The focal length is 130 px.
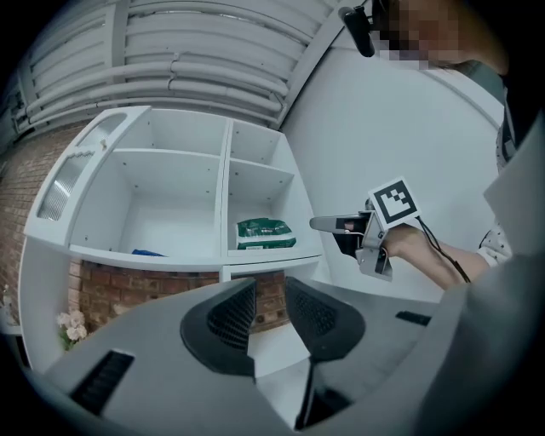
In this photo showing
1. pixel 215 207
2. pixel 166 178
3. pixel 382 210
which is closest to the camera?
pixel 382 210

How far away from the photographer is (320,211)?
32.20 inches

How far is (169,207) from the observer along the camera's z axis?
1.506 ft

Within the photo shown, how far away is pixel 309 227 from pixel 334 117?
0.838 metres

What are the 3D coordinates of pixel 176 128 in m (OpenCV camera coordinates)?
(-0.476, -0.440, 0.475)

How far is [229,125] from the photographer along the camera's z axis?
48.4cm

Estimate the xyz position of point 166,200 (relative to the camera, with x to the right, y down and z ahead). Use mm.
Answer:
(-459, -69, 462)

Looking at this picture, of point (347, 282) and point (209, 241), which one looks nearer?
point (209, 241)

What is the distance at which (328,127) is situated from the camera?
0.765 meters

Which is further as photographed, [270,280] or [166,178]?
[270,280]

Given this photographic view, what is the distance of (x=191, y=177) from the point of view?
420mm

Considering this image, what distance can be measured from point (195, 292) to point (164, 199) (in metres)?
0.581

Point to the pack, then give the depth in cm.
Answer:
(265, 233), 33.3 cm

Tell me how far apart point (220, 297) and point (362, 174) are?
751 millimetres

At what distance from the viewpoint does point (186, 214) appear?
0.481m

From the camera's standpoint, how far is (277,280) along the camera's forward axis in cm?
58.8

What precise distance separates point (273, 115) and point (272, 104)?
0.466 ft

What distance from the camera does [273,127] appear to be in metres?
1.297
